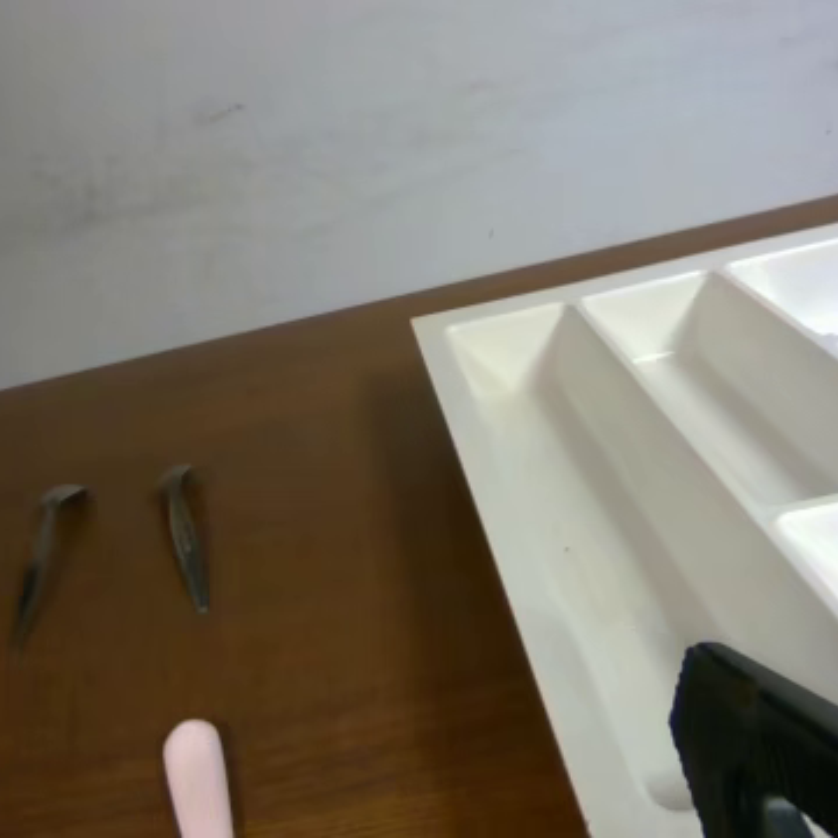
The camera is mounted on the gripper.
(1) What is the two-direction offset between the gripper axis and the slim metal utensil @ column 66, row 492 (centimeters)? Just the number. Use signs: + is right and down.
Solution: (-16.0, 17.3)
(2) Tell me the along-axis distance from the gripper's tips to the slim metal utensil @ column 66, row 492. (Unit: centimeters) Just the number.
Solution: 32.9
